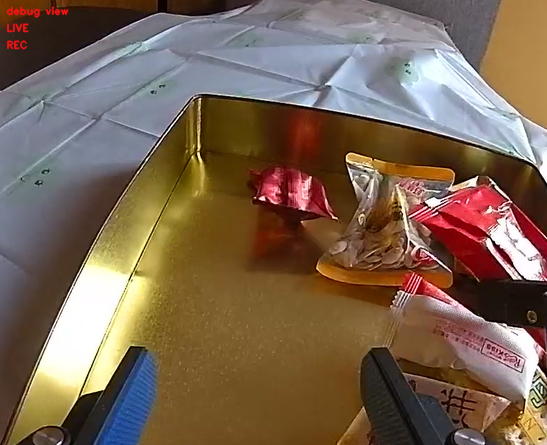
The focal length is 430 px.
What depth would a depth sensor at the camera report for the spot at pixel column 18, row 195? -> 11 in.
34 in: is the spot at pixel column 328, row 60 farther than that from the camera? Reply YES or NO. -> NO.
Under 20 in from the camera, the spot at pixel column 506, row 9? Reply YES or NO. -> NO.
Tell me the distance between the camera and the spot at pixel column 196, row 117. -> 12 in.
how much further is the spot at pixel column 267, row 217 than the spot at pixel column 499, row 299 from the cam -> 5 in.
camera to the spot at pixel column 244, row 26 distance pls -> 23 in.
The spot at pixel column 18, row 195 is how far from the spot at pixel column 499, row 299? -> 12 in.
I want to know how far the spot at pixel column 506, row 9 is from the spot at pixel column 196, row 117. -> 34 in.
